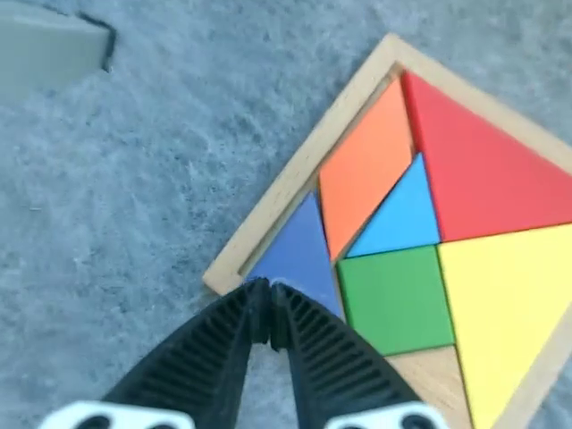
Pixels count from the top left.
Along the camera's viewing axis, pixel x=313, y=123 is 16.2 centimeters out.
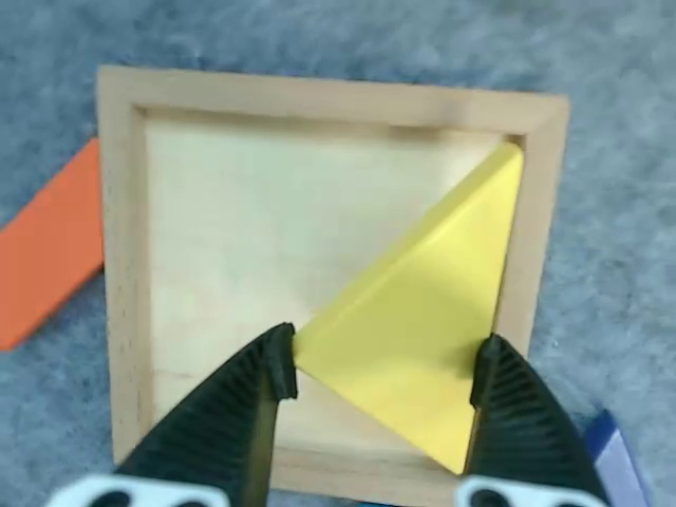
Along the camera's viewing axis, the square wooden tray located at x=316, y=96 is 12.3 centimeters out.
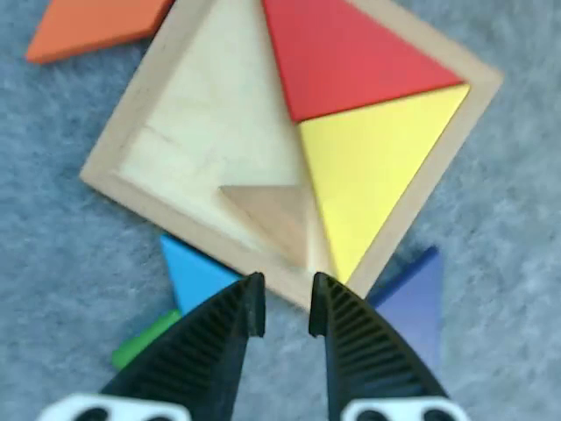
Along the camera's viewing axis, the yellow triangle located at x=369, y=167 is 15.6 centimeters out.
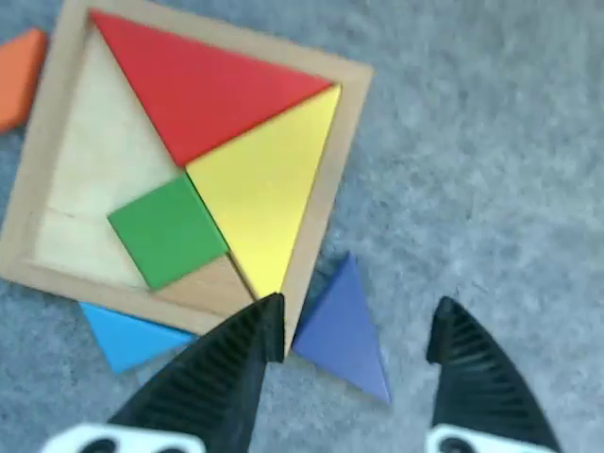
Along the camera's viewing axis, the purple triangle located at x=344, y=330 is 17.5 centimeters out.
